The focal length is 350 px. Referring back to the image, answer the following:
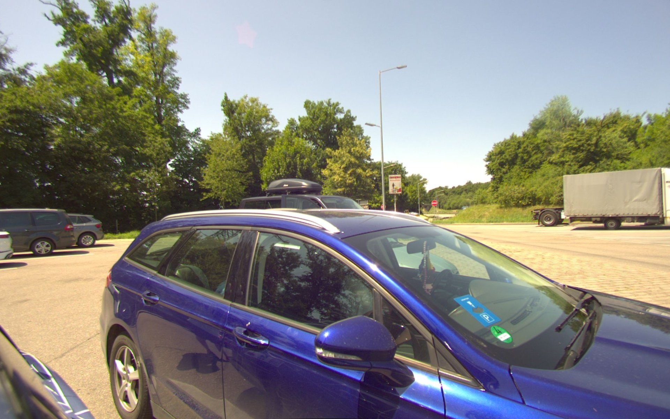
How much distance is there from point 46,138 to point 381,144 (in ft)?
84.0

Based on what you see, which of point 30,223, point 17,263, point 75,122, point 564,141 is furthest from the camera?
point 564,141

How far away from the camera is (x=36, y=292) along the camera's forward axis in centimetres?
676

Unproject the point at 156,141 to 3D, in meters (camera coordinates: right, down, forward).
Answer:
(-14.91, -5.59, 30.00)

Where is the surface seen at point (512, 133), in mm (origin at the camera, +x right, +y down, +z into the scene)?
(25256, -10031, 48146)

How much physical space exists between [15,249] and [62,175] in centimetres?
1538

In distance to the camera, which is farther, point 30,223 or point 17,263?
point 30,223

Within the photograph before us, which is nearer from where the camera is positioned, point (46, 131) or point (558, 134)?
point (46, 131)

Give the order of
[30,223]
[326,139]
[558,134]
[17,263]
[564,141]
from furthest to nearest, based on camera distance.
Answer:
[326,139]
[558,134]
[564,141]
[30,223]
[17,263]

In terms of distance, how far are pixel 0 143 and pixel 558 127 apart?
173 ft

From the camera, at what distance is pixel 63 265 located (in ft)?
33.9

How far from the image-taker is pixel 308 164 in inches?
1381

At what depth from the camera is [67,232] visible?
13.2 meters

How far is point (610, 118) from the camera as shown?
40190 millimetres

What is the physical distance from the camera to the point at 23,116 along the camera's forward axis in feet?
73.4

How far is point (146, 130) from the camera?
105 ft

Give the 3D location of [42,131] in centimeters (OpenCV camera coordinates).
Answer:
(-2183, -570, 2647)

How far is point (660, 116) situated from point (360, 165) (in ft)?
114

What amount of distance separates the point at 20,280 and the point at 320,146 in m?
67.6

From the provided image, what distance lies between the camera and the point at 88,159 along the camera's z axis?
25.9 m

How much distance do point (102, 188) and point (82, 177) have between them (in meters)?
4.45

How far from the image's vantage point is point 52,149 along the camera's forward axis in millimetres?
24953

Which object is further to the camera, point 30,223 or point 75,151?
point 75,151
